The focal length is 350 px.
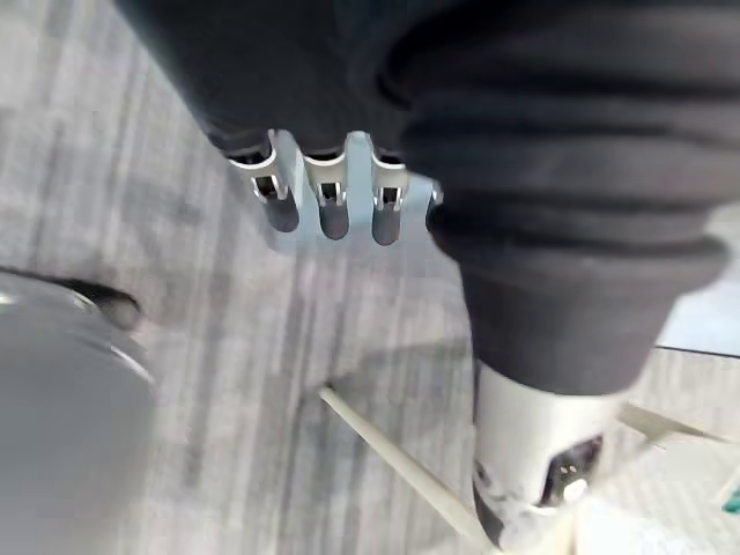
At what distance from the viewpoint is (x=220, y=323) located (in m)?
0.564

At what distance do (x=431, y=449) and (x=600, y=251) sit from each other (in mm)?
810

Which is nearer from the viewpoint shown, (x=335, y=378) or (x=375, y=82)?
(x=375, y=82)

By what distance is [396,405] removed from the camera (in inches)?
28.60

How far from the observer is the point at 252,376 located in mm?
592

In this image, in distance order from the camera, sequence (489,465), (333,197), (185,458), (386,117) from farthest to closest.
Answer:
1. (185,458)
2. (333,197)
3. (489,465)
4. (386,117)

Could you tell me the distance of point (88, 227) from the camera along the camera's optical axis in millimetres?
480

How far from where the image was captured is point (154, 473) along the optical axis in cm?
52.8

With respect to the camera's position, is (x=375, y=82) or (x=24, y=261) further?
(x=24, y=261)

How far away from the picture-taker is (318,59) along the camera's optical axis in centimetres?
6.4

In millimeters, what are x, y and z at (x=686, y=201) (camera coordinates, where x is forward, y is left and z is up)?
(51, -45, 13)

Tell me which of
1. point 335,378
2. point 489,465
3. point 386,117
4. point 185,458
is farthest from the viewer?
point 335,378

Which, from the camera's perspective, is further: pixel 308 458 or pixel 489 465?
pixel 308 458

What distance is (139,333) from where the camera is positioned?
0.511 meters

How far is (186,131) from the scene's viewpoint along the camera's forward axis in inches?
20.91

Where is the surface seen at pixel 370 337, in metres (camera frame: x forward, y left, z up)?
(0.693, 0.017, -0.096)

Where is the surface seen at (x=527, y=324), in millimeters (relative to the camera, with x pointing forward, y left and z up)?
(67, -29, -7)

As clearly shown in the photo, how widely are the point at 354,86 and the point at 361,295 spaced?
24.15 inches

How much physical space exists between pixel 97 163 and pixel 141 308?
208 mm

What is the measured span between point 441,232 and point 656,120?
3.5 cm

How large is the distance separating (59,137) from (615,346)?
65.1 centimetres

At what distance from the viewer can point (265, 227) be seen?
59.2 cm

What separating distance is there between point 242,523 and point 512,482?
0.643 m
